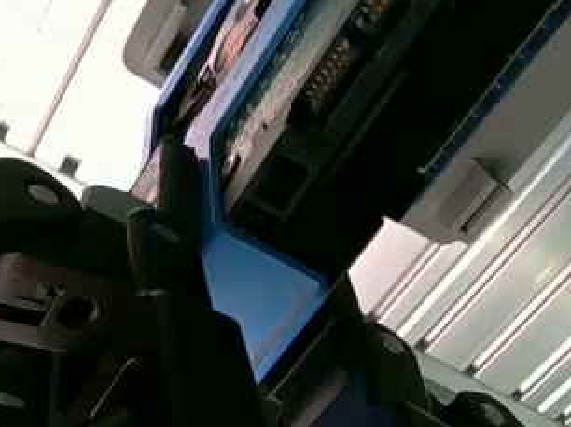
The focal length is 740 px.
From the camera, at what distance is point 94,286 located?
4.10 inches

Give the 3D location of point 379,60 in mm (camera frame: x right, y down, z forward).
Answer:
(15, -24, 124)

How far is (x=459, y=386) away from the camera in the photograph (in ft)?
1.58

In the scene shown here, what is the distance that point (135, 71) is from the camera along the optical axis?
0.35 m

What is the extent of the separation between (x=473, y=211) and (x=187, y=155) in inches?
10.15

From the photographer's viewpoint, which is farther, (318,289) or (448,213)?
(448,213)

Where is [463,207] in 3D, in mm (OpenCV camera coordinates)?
(89, -2, 390)

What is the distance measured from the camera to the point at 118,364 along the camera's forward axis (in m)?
0.09

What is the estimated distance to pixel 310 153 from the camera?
0.13m

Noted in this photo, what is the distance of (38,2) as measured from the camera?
1.129 ft

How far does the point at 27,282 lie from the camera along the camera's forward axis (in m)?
0.10

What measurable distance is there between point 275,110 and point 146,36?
0.753ft

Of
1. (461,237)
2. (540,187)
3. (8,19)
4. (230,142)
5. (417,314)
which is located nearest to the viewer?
(230,142)

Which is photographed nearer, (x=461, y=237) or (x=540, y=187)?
(x=461, y=237)

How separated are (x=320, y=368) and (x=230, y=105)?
0.06 m

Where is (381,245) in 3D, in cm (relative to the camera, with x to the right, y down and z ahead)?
(5.3, 1.8, 42.6)

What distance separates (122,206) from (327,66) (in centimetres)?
4.1

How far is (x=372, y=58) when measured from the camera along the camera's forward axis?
0.407ft

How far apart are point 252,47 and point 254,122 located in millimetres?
29

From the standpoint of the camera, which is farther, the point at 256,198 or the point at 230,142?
the point at 230,142

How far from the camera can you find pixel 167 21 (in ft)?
1.11

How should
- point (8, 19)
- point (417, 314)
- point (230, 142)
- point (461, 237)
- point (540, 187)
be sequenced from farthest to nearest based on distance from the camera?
point (417, 314), point (540, 187), point (461, 237), point (8, 19), point (230, 142)

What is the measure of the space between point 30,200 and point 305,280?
51mm
